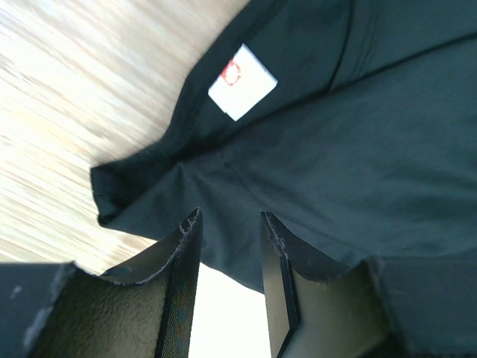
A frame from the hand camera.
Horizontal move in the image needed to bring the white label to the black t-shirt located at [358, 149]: right.
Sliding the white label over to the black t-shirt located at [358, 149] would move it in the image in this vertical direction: down.
